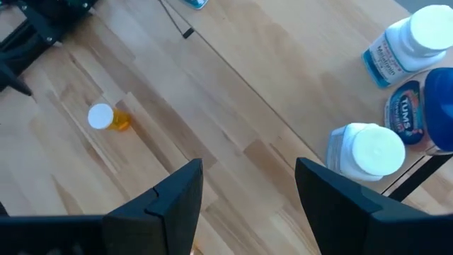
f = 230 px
Seen from the wrist camera, if the gripper carried a box over to the blue-capped jar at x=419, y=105, which way would the gripper move, left or right? Right
If the right half of the photo were blacked out, could you still see the blue-capped jar? No
